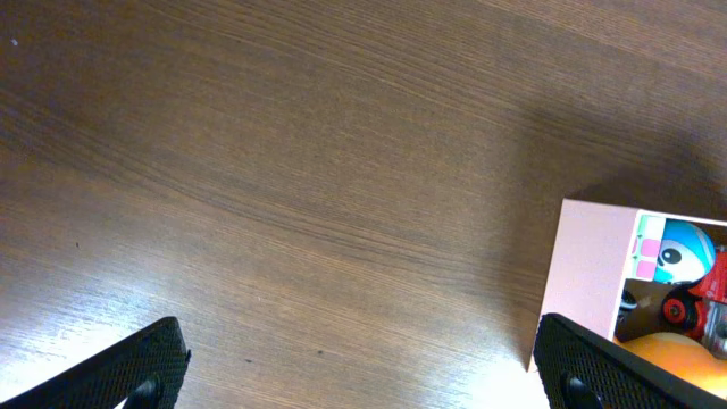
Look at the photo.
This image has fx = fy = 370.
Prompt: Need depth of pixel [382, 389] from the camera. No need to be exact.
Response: Approx. 383 millimeters.

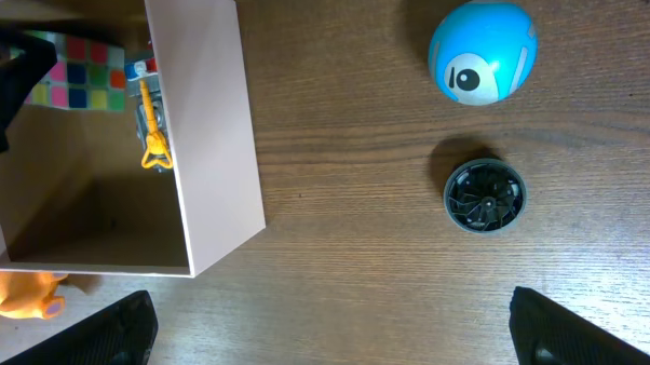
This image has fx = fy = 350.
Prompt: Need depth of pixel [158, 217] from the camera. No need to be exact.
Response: Approx. 339 millimeters.

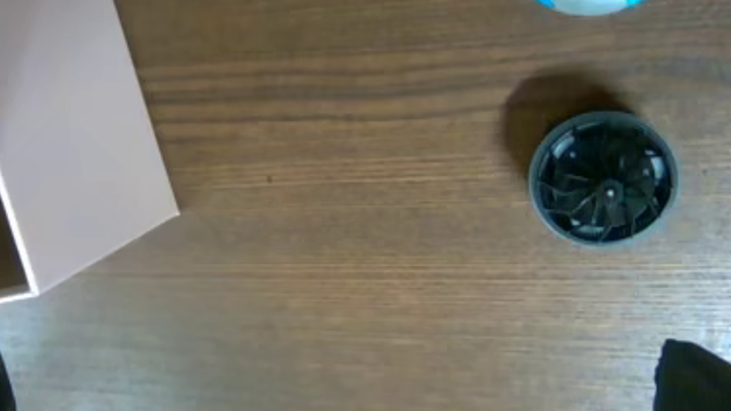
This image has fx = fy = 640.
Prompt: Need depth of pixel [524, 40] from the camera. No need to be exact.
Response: Approx. 257 millimeters.

